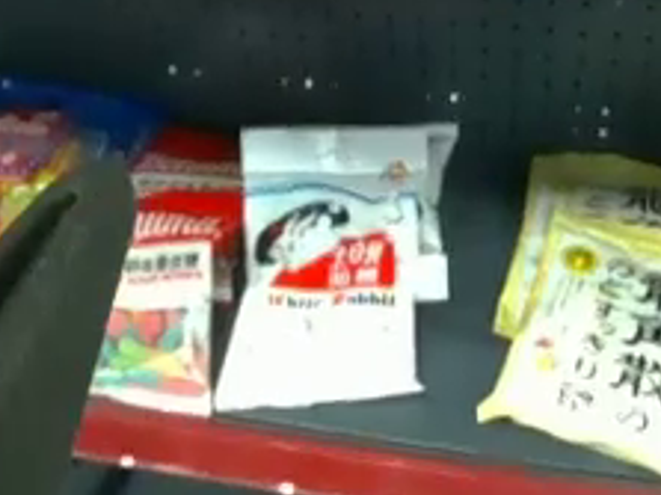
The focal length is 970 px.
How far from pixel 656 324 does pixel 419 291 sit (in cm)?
16.4

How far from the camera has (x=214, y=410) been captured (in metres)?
0.669

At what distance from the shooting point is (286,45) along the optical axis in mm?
798

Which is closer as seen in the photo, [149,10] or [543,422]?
[543,422]

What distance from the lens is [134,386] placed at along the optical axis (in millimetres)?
677

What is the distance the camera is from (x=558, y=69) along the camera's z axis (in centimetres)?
74.8

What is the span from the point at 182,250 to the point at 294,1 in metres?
0.215

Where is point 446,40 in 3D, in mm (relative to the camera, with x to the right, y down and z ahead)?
(93, -161, 756)

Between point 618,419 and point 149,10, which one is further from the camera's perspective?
point 149,10

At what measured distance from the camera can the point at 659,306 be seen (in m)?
0.655

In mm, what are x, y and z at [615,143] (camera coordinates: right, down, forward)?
(234, -83, 776)

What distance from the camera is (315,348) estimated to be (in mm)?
668

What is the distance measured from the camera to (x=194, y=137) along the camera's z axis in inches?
33.73

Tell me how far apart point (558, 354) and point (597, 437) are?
0.201ft

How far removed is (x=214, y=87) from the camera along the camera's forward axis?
2.779ft

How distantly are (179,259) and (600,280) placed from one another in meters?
0.296

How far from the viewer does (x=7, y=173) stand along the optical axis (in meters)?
0.800

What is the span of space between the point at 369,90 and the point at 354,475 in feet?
1.051

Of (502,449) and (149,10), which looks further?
(149,10)

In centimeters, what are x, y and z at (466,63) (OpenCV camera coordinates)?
(11.1, -14.4, 76.5)

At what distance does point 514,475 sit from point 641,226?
0.212m
